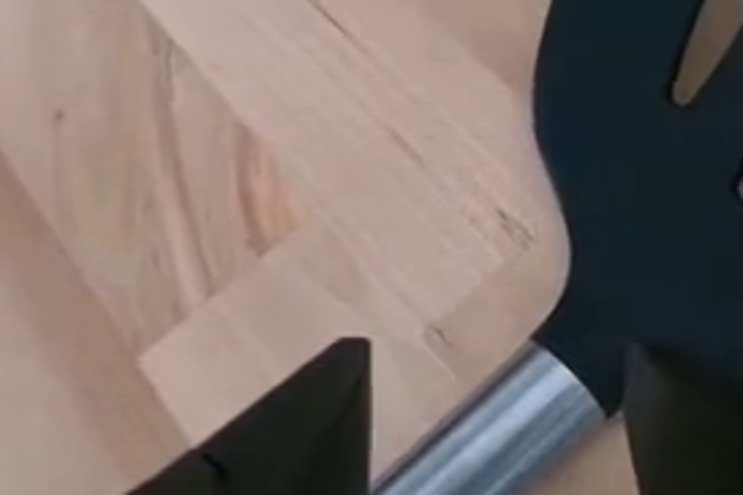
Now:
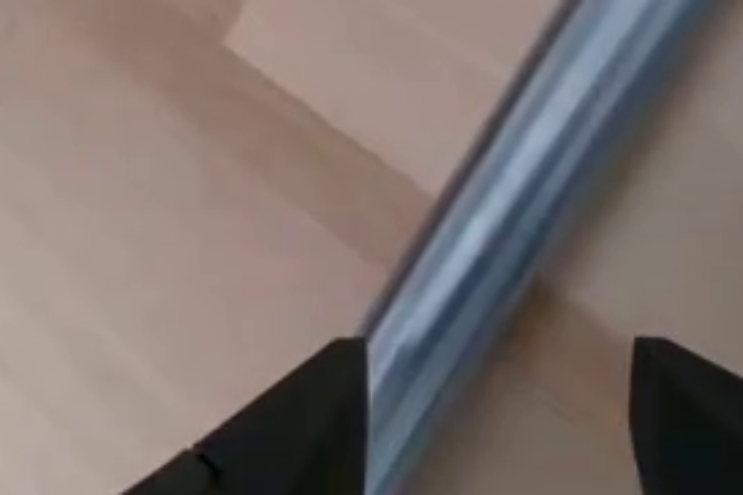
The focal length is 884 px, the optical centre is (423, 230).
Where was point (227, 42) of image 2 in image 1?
[140, 359]
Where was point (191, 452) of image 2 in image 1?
on the gripper
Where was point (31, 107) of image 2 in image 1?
out of view
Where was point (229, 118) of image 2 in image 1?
[119, 426]
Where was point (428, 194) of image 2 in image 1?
out of view
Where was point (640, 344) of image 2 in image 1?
on the gripper
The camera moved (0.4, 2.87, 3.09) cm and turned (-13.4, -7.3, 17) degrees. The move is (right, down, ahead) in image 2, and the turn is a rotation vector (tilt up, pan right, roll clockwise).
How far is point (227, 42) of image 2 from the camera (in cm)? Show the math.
Match in image 1: (140, 359)
Lens distortion: small
With the camera's turn undone = (140, 359) rotated by (13.4, 7.3, -17) degrees = (280, 211)
Parallax in y = 211 − 42 = 169 px
Pixels from centre = 211 − 230 = -19 px
Depth = (focal length × move down − pixels from centre × move ahead) ÷ parallax = (884 × 2.87 − (-19) × 3.09) ÷ 169 = (2537.08 − (-58.71)) ÷ 169 = 2595.79 ÷ 169 = 15.4 cm
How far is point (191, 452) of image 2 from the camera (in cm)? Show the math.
Match in image 1: it moves with the camera, so can't triangulate
Estimated depth ≈ 7.5 cm
